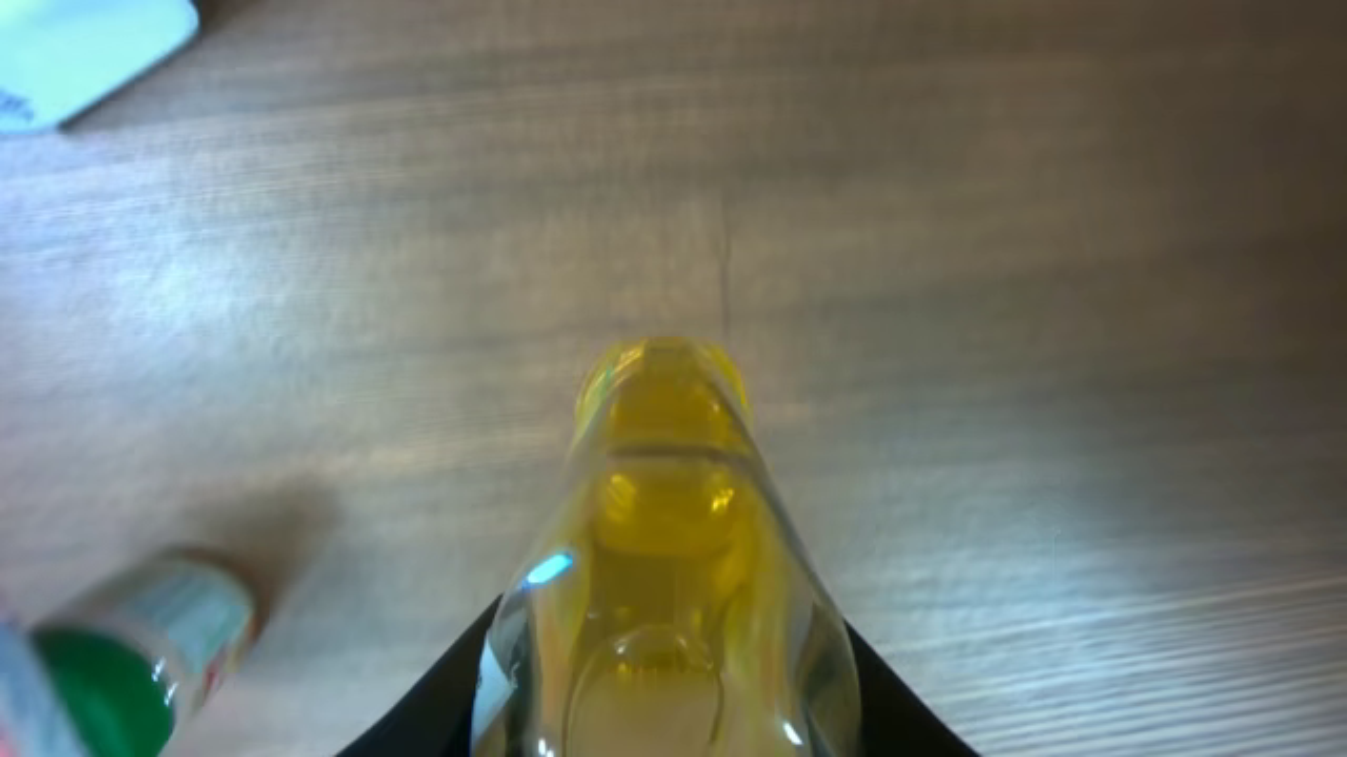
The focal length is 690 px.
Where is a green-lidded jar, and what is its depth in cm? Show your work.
Pixel: (142, 644)
Edge pixels: (66, 702), (256, 601)
Size in pixels = √((256 − 66)² + (702 − 601)²) = 215 px
Physical size ≈ 8.3 cm
Depth = focal length × physical size ÷ size in pixels = 690 × 8.3 ÷ 215 = 26.6 cm
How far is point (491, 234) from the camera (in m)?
0.278
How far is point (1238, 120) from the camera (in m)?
0.289
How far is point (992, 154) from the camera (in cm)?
28.5
